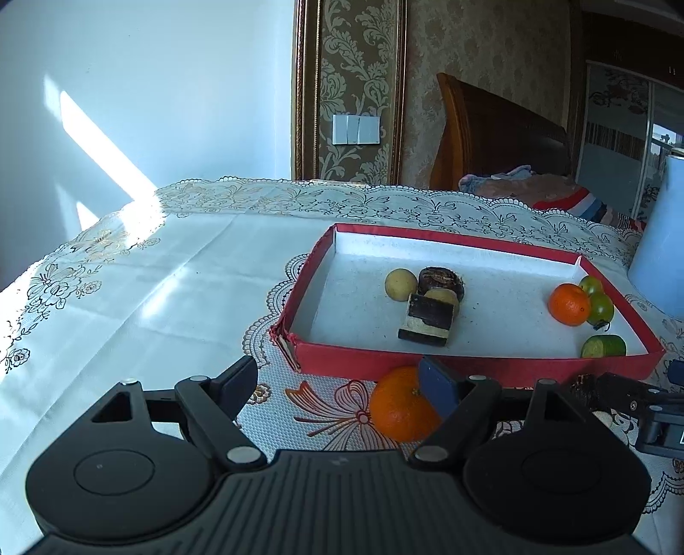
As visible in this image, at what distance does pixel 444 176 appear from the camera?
3.848 ft

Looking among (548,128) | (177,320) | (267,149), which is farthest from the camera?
(548,128)

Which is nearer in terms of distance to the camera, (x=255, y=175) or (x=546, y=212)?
(x=546, y=212)

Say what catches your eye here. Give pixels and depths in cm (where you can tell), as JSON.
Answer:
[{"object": "red-rimmed tray", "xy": [470, 365], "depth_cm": 17.8}, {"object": "lace tablecloth", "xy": [128, 290]}]

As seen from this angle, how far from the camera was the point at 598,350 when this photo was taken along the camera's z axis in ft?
0.60

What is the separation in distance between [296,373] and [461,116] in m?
1.21

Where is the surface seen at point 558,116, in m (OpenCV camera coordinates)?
(1.770, -1.355, 1.868)

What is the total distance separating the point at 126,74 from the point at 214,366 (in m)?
0.78

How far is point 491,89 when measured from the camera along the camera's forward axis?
49.40 inches

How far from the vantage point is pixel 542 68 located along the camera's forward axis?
147.9 centimetres

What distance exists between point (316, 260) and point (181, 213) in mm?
300

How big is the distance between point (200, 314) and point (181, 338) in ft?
0.11

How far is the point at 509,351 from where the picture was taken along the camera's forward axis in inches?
8.83

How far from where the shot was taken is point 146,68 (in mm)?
547

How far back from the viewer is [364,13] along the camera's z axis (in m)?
0.71

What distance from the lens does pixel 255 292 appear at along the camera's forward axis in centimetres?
28.5

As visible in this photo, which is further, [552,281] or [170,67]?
[170,67]

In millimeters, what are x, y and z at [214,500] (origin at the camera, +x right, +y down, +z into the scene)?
(-22, 39, 45)
